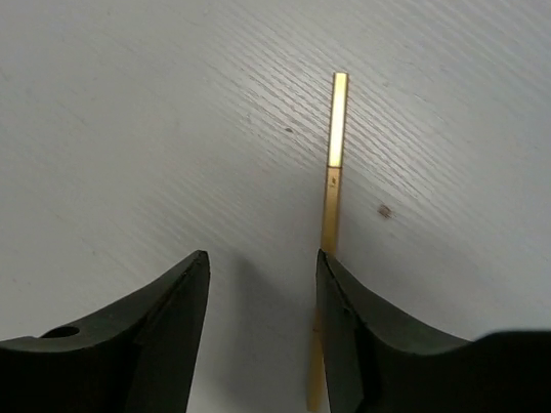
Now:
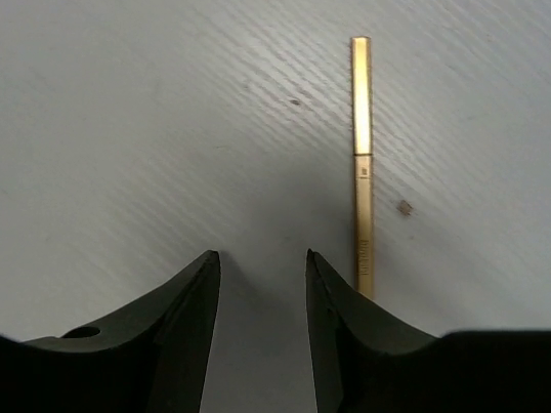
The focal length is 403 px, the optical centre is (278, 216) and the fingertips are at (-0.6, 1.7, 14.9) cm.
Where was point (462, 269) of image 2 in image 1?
[438, 260]
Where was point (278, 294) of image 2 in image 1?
[278, 289]
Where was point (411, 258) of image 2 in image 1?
[392, 253]
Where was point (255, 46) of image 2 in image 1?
[254, 87]
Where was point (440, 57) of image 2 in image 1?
[406, 87]
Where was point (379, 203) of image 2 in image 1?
[362, 208]
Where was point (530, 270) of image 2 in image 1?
[497, 259]
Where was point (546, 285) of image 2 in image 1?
[512, 271]
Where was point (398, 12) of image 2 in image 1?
[369, 52]
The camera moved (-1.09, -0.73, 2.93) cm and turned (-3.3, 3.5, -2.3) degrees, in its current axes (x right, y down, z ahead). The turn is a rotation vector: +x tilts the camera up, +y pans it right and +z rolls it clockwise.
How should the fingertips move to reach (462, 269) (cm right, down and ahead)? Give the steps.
In image 1: (438, 260)
Lens distortion: small
Without the rotation = (438, 260) rotated by (3.3, -3.5, 2.3) degrees = (408, 242)
Disparity in x = 408 - 462 = -54 px
Pixels from centre = 408 - 278 = 130 px
Depth = (focal length * move right - pixels from centre * move ahead) / disparity = (403 * (-1.09) - 130 * 2.93) / (-54) = (-439.27 - 380.9) / (-54) = -820.17 / (-54) = 15.2 cm
Right of the camera = (x - centre x) * depth / focal length = (462 - 278) * 15.2 / 403 = 6.9 cm
Down from the camera = (y - centre y) * depth / focal length = (269 - 216) * 15.2 / 403 = 2.0 cm
Offset = (right, down, depth) - fingertips = (6.9, 2.0, 15.2) - (-0.6, 1.7, 14.9) = (7.5, 0.3, 0.3) cm
Would closing now pinch that exact spot? no
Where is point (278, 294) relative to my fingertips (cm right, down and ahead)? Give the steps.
In image 1: (278, 289)
Lens distortion: small
Without the rotation = (278, 289) rotated by (3.3, -3.5, 2.3) degrees = (251, 265)
Disparity in y = 265 - 294 = -29 px
Pixels from centre = 265 - 216 = 49 px
Depth = (focal length * move down - pixels from centre * move ahead) / disparity = (403 * (-0.73) - 49 * 2.93) / (-29) = (-294.19 - 143.57) / (-29) = -437.76 / (-29) = 15.1 cm
Right of the camera = (x - centre x) * depth / focal length = (278 - 278) * 15.1 / 403 = 0.0 cm
Down from the camera = (y - centre y) * depth / focal length = (294 - 216) * 15.1 / 403 = 2.9 cm
Offset = (right, down, depth) - fingertips = (0.0, 2.9, 15.1) - (-0.6, 1.7, 14.9) = (0.6, 1.2, 0.2) cm
Would closing now pinch that exact spot? yes
